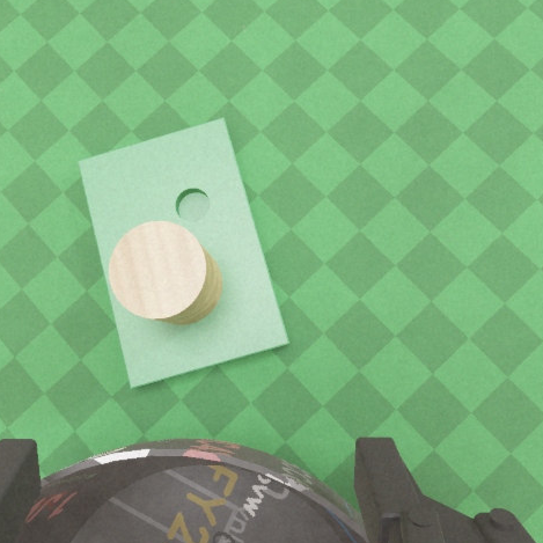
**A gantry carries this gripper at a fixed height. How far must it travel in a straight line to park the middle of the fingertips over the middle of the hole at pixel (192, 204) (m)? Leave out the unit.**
0.081

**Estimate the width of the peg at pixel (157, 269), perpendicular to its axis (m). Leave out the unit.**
0.029

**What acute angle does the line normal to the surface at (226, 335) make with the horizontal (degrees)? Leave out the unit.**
90

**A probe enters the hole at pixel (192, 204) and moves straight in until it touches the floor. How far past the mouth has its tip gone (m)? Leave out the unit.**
0.007

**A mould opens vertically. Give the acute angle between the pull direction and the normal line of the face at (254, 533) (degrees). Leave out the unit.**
0

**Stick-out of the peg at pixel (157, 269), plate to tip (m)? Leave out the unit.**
0.040

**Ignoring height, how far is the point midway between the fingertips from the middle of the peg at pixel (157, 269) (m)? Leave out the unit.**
0.053

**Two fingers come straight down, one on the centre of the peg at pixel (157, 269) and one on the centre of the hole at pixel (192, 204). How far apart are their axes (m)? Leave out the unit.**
0.030

